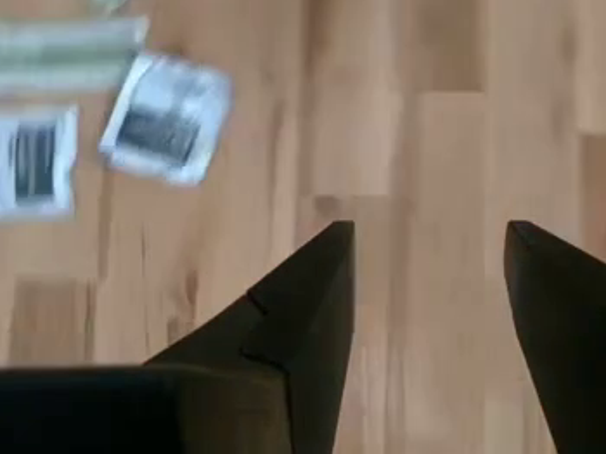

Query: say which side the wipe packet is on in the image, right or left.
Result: Left.
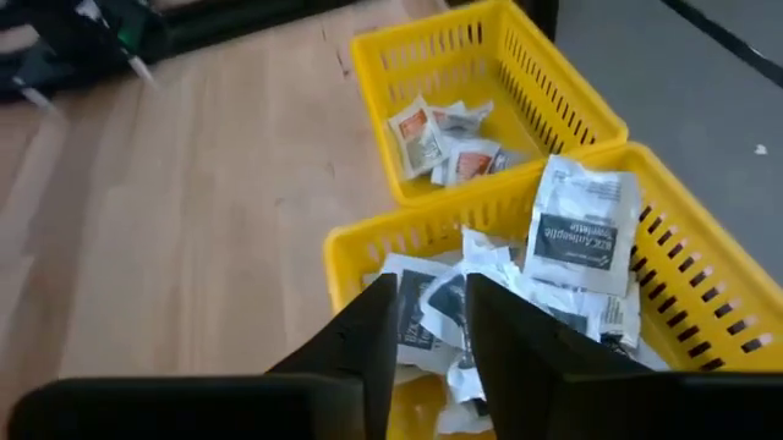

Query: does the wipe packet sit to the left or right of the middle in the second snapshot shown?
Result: Right.
